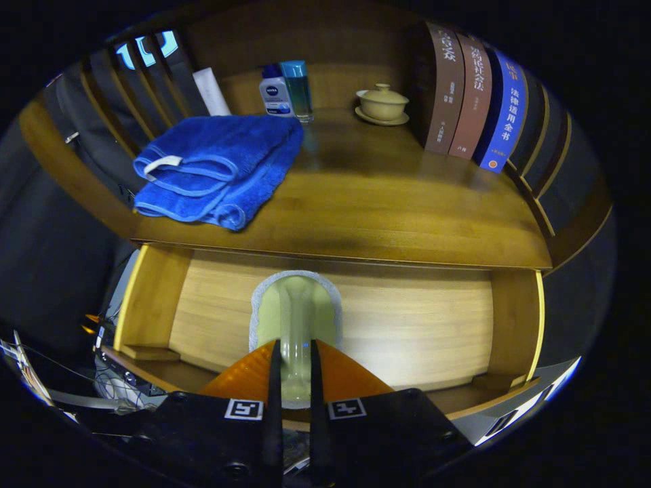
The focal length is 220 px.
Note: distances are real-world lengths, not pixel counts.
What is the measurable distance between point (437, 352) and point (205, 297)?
0.336m

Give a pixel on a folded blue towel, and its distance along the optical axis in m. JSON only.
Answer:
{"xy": [218, 169], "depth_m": 0.183}

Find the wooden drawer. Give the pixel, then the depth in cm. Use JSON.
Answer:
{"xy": [151, 298], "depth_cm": 20.7}

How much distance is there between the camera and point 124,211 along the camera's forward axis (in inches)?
7.31

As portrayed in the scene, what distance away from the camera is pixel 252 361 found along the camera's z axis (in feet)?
0.325

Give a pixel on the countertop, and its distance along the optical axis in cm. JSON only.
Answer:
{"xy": [401, 203], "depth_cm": 21.1}

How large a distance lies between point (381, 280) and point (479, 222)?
0.490 feet

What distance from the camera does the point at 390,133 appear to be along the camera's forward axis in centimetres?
28.5

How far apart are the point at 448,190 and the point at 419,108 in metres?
0.164

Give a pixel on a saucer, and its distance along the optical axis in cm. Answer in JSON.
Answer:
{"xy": [382, 121], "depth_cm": 29.0}

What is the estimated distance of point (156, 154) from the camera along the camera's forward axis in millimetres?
181

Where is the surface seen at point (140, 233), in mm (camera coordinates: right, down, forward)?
(-229, -18, 206)

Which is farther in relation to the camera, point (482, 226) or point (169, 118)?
point (169, 118)

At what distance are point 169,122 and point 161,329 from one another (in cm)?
35.8

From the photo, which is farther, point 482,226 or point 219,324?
point 219,324

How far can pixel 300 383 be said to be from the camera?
108 mm

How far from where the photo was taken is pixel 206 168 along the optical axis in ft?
0.604

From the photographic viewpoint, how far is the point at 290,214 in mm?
210

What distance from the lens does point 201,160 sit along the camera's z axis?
18.3cm

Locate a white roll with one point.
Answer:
[211, 91]

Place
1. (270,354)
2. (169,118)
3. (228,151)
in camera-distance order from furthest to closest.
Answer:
(169,118), (228,151), (270,354)

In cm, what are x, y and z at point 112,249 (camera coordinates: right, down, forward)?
(-101.8, 1.3, 70.5)
